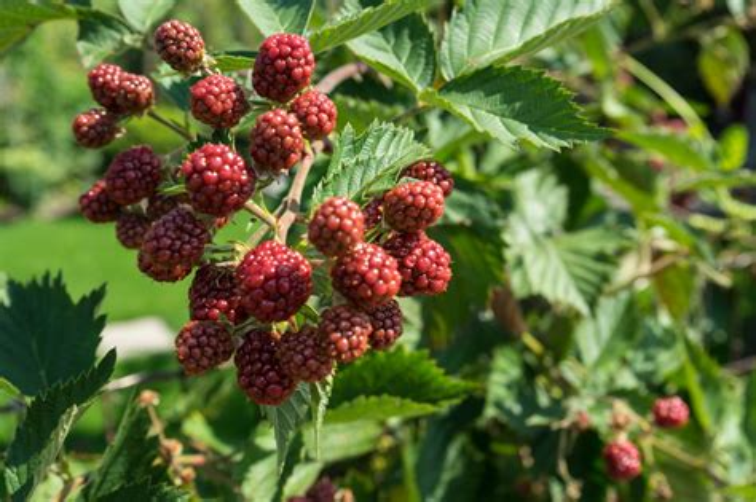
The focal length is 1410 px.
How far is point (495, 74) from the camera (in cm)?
44.5
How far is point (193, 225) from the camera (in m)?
0.38
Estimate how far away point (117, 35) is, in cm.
50.4
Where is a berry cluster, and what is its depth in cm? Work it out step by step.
Pixel: (262, 270)
Edge pixels: (109, 66), (383, 349)
Size in the image = √((383 − 109)² + (349 − 66)²) = 394 px
True size ≈ 10.7 cm
Depth = focal length × true size / size in the image = 1410 × 10.7 / 394 = 38.3 cm
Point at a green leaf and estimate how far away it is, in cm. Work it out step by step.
Pixel: (515, 107)
Edge pixels: (426, 90), (603, 131)
Size in the image = √((603 − 426)² + (131 − 90)²) = 182 px
True size ≈ 5.7 cm
Depth = focal length × true size / size in the image = 1410 × 5.7 / 182 = 44.2 cm
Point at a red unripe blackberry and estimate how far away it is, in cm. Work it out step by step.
Pixel: (273, 281)
Edge pixels: (267, 321), (279, 244)
Size in the image = √((279 − 267)² + (321 − 244)²) = 78 px
True size ≈ 2.0 cm
Depth = focal length × true size / size in the image = 1410 × 2.0 / 78 = 36.2 cm
